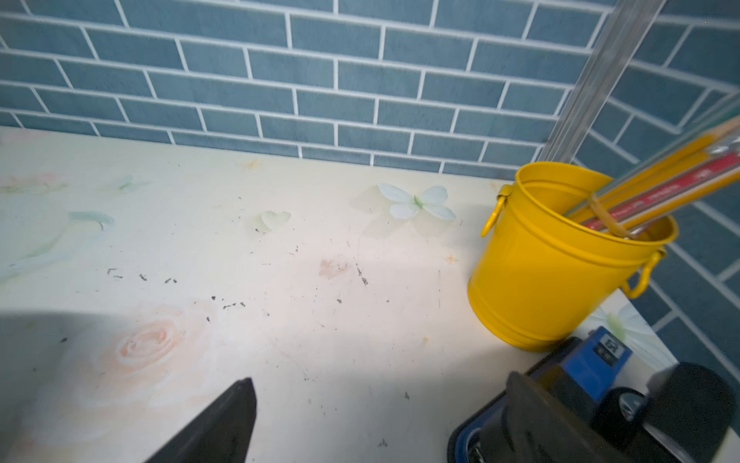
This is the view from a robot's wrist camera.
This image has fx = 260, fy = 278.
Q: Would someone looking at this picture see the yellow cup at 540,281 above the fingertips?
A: Yes.
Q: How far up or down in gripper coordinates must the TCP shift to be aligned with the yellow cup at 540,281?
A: It's 0.024 metres down in the gripper's frame.
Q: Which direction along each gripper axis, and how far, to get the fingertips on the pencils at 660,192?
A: Go 0.177 metres right, 0.039 metres up and 0.092 metres forward.
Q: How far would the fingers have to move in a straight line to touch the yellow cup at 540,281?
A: The yellow cup at 540,281 is 0.155 metres away.
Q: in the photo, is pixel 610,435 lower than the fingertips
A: Yes.
